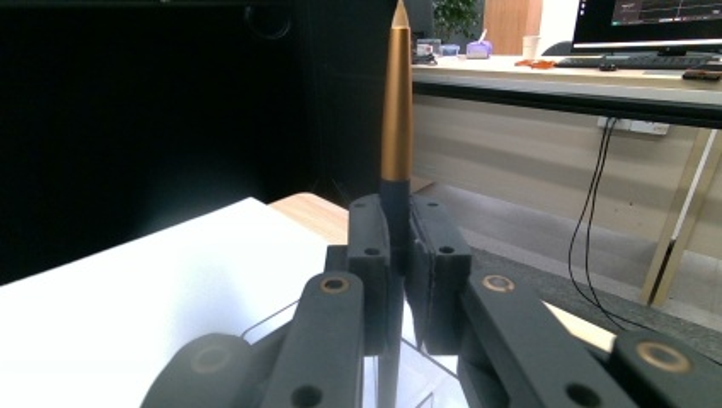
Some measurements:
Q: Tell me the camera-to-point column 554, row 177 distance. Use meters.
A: 1.30
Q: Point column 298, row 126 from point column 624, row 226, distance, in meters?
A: 1.18
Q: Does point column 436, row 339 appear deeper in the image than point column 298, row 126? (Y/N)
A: N.
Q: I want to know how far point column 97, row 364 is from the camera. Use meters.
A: 0.31
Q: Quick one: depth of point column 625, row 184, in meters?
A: 1.15
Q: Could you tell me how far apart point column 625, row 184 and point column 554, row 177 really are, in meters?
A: 0.21
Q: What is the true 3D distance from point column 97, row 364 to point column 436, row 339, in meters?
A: 0.34
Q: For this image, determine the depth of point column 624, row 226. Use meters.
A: 1.20
